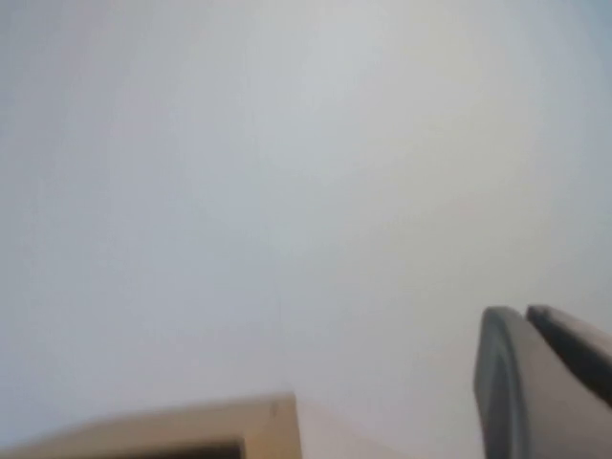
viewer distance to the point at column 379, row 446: 771 millimeters.
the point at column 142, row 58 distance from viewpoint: 855 millimeters.
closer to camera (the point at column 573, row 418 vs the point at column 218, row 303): The point at column 573, row 418.
